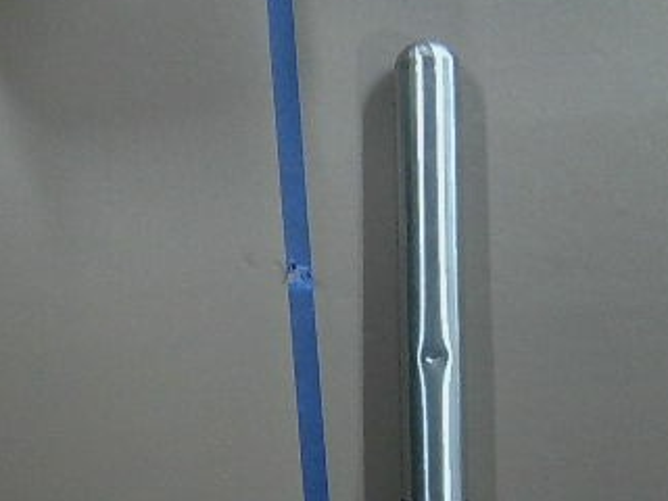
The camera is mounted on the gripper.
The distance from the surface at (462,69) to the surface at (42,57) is 6.4 in.
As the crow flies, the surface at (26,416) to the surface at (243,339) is 3.6 in.
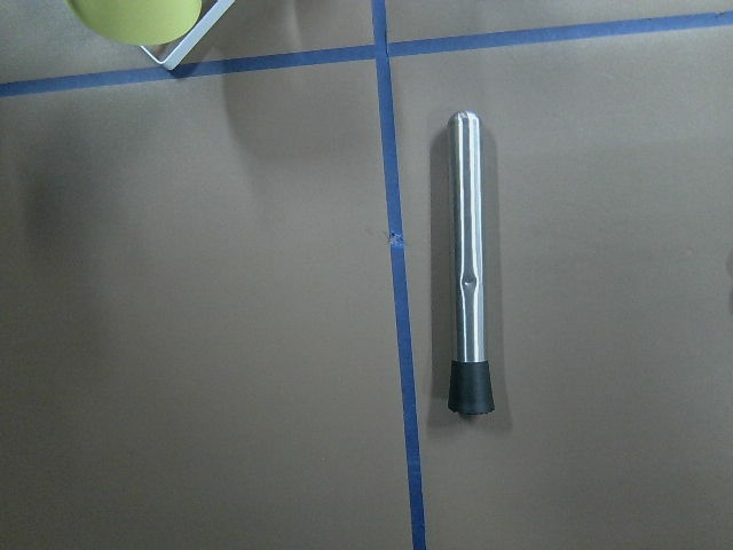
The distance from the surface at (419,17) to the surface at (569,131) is 5.2 in.
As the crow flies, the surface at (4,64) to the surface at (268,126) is 8.0 in.
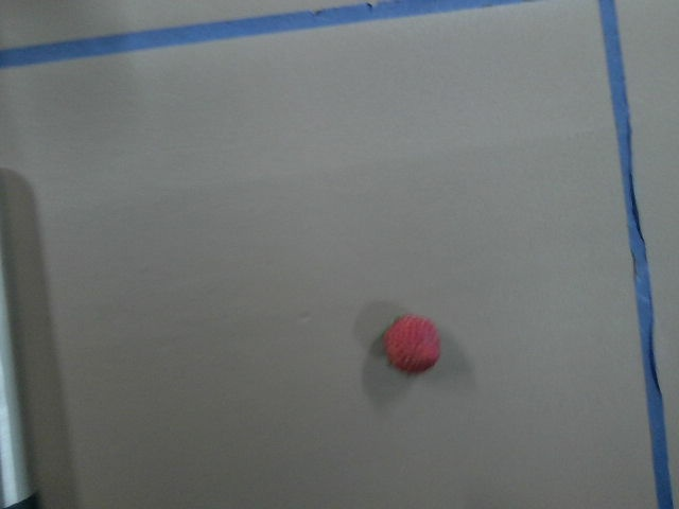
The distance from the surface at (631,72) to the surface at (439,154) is 4.8 in.
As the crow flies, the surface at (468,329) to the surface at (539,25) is 6.9 in.
